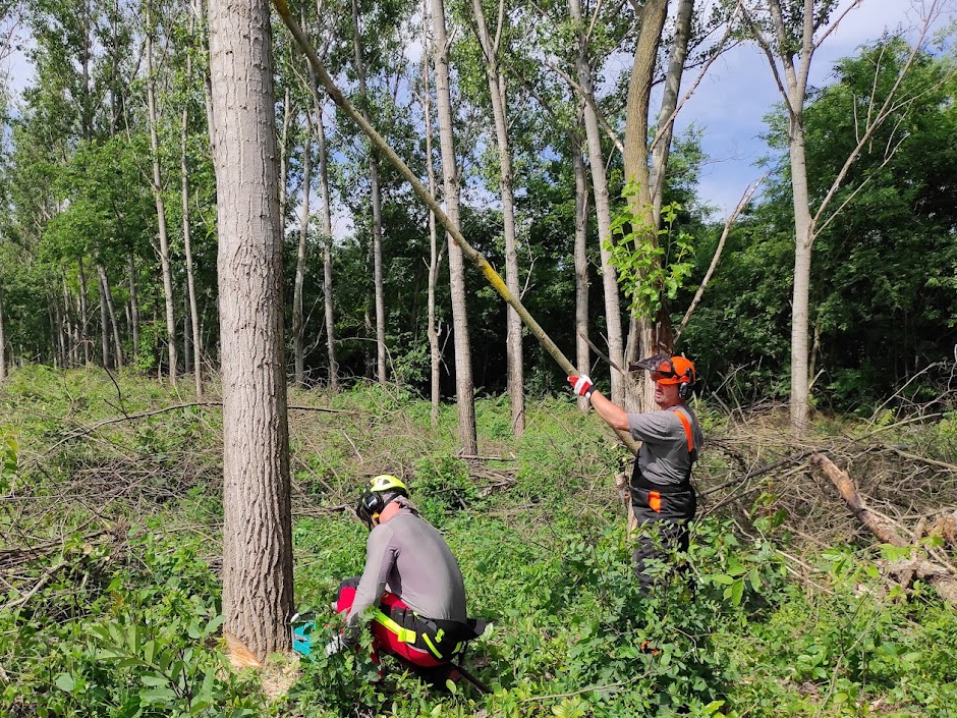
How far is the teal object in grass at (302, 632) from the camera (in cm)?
409.4
